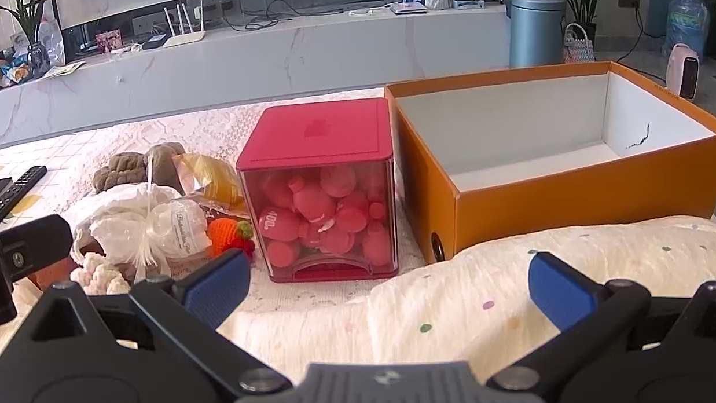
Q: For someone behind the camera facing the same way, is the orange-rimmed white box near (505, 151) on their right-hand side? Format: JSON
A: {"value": "yes"}
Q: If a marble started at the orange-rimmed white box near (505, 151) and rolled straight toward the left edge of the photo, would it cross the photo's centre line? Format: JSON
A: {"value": "yes"}
